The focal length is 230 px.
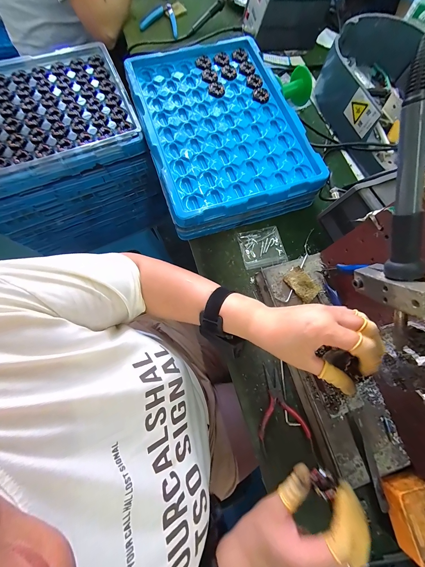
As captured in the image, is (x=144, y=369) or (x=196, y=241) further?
(x=196, y=241)

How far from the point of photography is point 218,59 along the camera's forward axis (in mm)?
455

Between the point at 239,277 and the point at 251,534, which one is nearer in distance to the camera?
the point at 251,534

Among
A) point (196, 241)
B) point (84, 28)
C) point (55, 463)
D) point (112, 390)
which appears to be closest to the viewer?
point (55, 463)

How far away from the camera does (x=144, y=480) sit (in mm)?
219

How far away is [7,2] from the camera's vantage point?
569mm

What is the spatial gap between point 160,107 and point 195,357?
52.6 cm

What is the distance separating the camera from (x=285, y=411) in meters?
0.344

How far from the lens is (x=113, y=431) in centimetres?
21.1

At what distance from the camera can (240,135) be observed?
41.5 centimetres

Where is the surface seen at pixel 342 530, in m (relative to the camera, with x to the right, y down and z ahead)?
(0.125, 0.239, 0.225)

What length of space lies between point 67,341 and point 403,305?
0.864ft

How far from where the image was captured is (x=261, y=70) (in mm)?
451

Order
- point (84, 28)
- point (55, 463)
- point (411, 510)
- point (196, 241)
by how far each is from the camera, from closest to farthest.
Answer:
point (55, 463), point (411, 510), point (196, 241), point (84, 28)

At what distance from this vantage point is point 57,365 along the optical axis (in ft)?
0.613

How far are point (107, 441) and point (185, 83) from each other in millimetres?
591

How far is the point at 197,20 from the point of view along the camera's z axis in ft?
1.815

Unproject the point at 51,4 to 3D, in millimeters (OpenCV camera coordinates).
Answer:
(-390, -678, 546)

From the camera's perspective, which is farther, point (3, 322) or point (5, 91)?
point (5, 91)

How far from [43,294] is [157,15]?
0.775 m

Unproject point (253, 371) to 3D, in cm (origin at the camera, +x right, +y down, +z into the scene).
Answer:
(6.4, 13.9, 36.2)

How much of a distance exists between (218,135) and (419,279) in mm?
397

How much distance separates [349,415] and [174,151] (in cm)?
48.7
